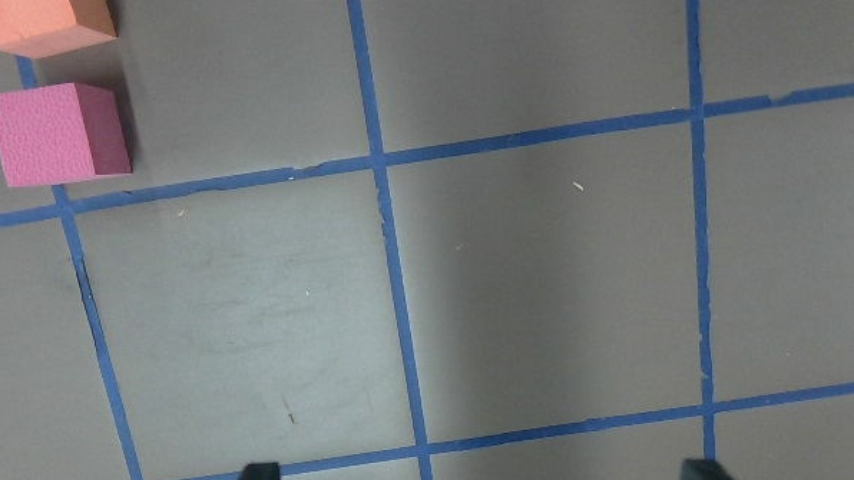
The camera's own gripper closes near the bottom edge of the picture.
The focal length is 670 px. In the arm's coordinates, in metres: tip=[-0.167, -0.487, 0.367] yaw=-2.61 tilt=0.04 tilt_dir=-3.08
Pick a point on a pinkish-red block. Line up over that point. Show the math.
Pinkish-red block: at (58, 135)
Going straight down, the gripper lands at: (439, 252)
Offset right in the picture ~ -0.249 m
Offset up in the picture ~ 0.092 m
Picture right, in the arm's axes = (cos(yaw), sin(yaw)) = (cos(-2.61), sin(-2.61)) = (-0.862, -0.507)
Picture up, in the arm's axes = (-sin(yaw), cos(yaw)) = (0.507, -0.862)
Move = offset right * picture right + offset up * picture up = -0.249 * (-0.862, -0.507) + 0.092 * (0.507, -0.862) = (0.261, 0.047) m
Goal = tip + move = (-0.167, -0.487) + (0.261, 0.047) = (0.094, -0.440) m
Length of the move = sqrt(0.261**2 + 0.047**2) = 0.265 m
Lined up to begin with (within 0.02 m)? 0.265 >= 0.02, so no
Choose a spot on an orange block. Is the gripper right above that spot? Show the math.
Orange block: at (36, 10)
Going straight down, the gripper lands at: (439, 252)
Offset right in the picture ~ -0.251 m
Offset up in the picture ~ 0.169 m
Picture right, in the arm's axes = (cos(yaw), sin(yaw)) = (cos(-2.61), sin(-2.61)) = (-0.862, -0.507)
Picture up, in the arm's axes = (-sin(yaw), cos(yaw)) = (0.507, -0.862)
Move = offset right * picture right + offset up * picture up = -0.251 * (-0.862, -0.507) + 0.169 * (0.507, -0.862) = (0.302, -0.018) m
Goal = tip + move = (-0.167, -0.487) + (0.302, -0.018) = (0.135, -0.505) m
Length of the move = sqrt(0.302**2 + (-0.018)**2) = 0.303 m
Lined up (within 0.02 m)? 0.303 >= 0.02, so no
